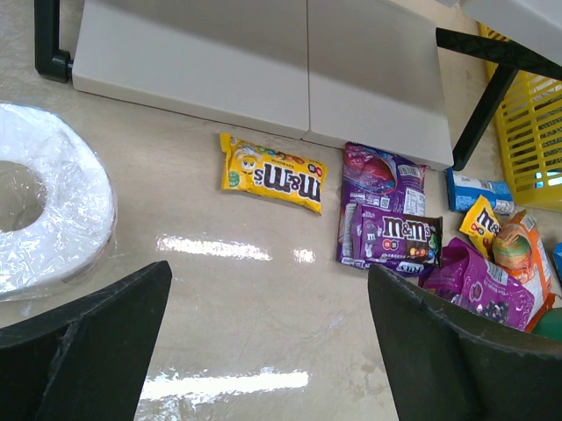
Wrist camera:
(1) Report the depth value at point [34, 224].
a: 183 mm b: 123 mm
Solution: a
(2) I'm trying to figure out how much farther back point [215, 69] is than point [32, 89]. Any idea?
a: 88 mm b: 31 mm c: 53 mm
Solution: c
(3) In terms of depth, which comes first from the camera: point [201, 281] or point [428, 316]?
a: point [201, 281] b: point [428, 316]
Solution: b
(4) How far away does point [234, 303] sit from the point where this was shot?
a: 328 mm b: 541 mm
Solution: a
(5) Please compute the straight-line distance between point [34, 224] and point [234, 303].
a: 102 mm b: 187 mm
Solution: b
(6) Say the depth of point [234, 339].
a: 224 mm b: 321 mm
Solution: b
